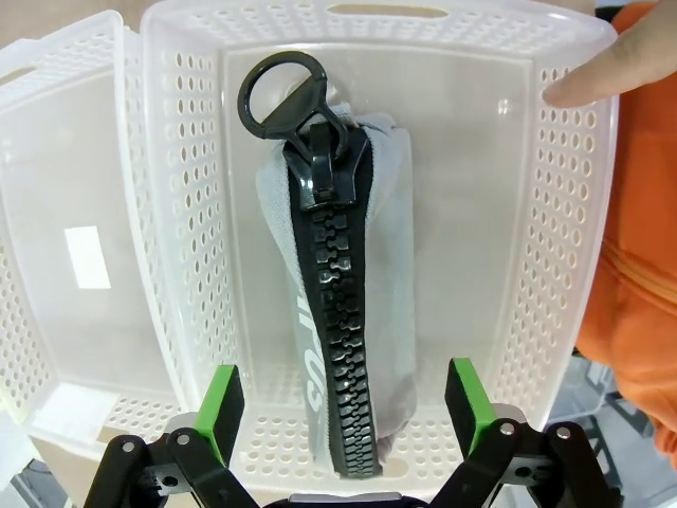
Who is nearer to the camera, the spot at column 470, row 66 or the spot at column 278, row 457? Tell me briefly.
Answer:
It looks like the spot at column 470, row 66 is nearer.
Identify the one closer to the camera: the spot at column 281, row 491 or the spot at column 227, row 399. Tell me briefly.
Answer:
It's the spot at column 227, row 399.
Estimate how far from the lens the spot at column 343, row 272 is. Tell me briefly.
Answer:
Its depth is about 14.5 centimetres.
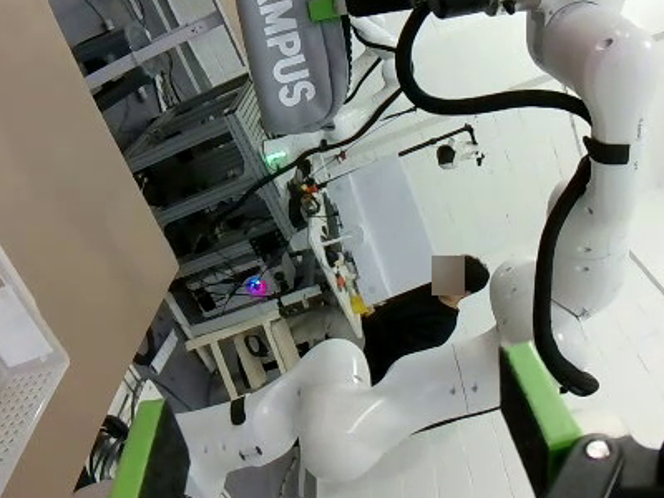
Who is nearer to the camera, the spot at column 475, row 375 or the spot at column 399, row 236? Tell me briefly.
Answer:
It looks like the spot at column 475, row 375 is nearer.
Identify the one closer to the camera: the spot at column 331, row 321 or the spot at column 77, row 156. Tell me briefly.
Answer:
It's the spot at column 77, row 156.
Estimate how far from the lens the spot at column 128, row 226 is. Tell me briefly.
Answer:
Its depth is about 91.5 centimetres.
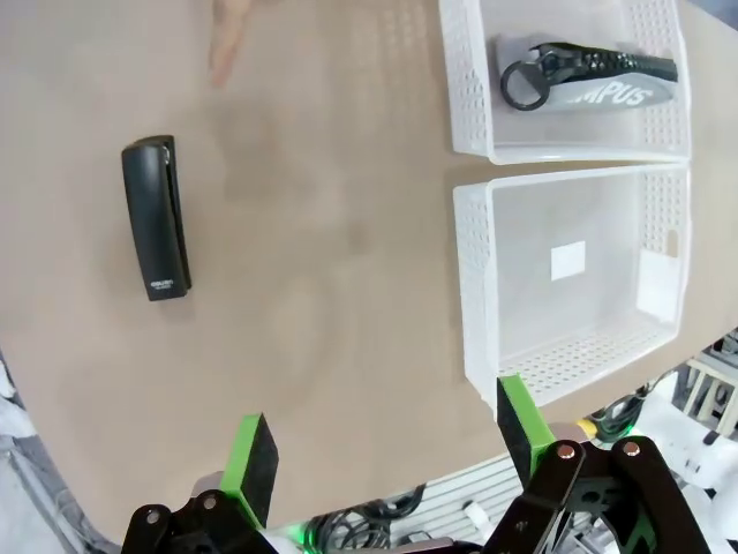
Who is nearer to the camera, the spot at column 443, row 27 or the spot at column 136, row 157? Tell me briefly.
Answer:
It looks like the spot at column 136, row 157 is nearer.
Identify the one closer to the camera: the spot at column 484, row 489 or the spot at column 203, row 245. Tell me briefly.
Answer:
It's the spot at column 203, row 245.
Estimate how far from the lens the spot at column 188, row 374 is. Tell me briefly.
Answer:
Its depth is about 33.0 centimetres.
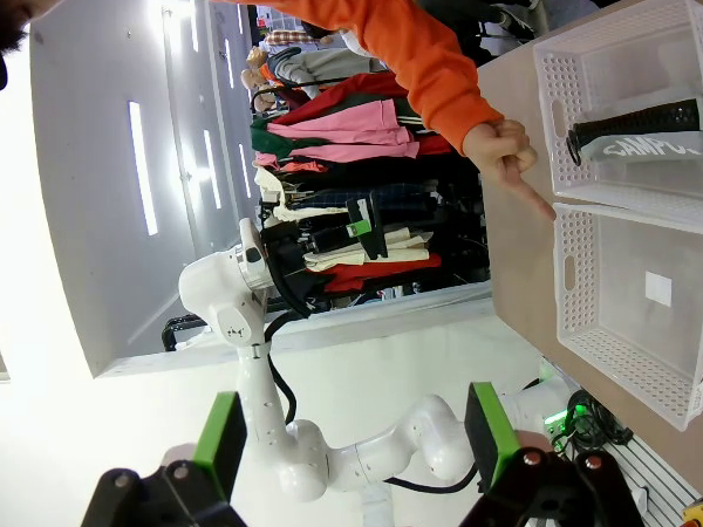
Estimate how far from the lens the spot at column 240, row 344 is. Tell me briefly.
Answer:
Its depth is about 72.8 centimetres.
